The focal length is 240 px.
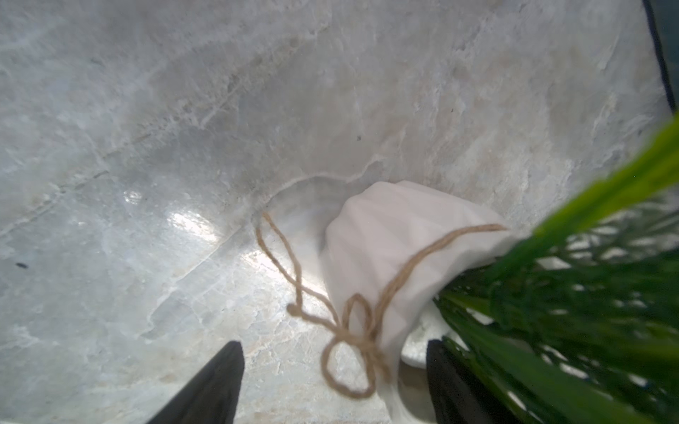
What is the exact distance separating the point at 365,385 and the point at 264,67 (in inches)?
8.82

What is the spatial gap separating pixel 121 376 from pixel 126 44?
0.165 meters

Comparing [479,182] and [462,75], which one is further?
[479,182]

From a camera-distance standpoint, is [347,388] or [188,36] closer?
[188,36]

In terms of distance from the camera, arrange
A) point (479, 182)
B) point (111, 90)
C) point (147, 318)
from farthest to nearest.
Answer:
point (479, 182) > point (147, 318) > point (111, 90)

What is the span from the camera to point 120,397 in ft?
0.471

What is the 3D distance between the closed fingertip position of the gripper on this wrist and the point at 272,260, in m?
0.066

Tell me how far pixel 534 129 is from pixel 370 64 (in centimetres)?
12.8

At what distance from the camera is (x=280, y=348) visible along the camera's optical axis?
0.537 ft

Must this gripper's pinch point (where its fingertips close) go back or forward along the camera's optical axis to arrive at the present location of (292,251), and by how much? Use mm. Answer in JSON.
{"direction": "forward", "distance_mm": 49}

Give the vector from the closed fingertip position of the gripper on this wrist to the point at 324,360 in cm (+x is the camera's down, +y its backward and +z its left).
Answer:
(5.1, -8.3, 0.8)

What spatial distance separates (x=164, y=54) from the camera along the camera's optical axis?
0.333 feet

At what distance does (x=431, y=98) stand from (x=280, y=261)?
127 millimetres

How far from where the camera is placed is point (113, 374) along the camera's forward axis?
138mm

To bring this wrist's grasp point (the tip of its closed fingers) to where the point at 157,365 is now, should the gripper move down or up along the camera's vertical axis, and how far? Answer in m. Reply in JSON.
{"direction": "down", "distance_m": 0.034}

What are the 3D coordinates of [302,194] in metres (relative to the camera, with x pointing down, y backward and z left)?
(-0.011, -0.135, 0.018)

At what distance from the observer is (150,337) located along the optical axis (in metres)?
0.137

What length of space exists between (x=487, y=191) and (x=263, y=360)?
0.193 m

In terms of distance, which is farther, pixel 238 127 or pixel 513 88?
pixel 513 88

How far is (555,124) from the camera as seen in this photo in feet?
0.555

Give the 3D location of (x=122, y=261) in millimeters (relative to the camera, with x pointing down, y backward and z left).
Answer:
(22, -121, 108)

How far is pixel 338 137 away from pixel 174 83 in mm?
78

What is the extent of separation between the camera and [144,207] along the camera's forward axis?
0.382ft

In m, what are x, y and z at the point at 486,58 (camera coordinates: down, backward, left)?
(-0.087, -0.141, -0.090)

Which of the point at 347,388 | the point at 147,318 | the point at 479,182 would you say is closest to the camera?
the point at 147,318

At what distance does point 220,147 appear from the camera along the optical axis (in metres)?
0.118

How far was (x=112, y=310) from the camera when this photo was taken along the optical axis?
12.7cm
